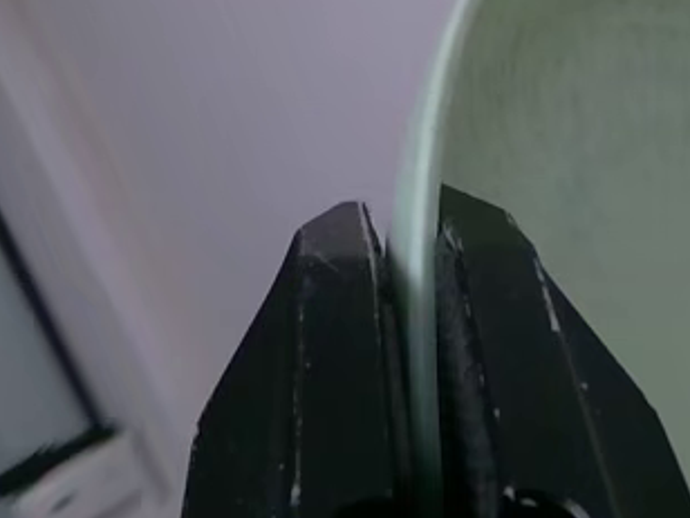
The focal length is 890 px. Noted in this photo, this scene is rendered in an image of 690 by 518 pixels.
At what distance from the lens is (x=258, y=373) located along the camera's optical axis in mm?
69

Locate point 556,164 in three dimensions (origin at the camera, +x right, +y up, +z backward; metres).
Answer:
(0.031, 0.014, -0.132)

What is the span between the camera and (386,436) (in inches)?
2.56

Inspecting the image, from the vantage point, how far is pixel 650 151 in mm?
146

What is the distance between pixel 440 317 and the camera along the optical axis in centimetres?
7.7

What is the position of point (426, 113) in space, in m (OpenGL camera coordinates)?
(0.008, 0.014, -0.086)

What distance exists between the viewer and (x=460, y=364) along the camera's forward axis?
0.072 m

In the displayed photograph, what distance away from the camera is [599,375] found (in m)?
0.069

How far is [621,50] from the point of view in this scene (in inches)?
5.66

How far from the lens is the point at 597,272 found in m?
0.138

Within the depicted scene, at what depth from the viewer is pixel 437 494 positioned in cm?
7.2

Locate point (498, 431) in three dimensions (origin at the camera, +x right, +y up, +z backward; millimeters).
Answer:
(11, -12, -65)
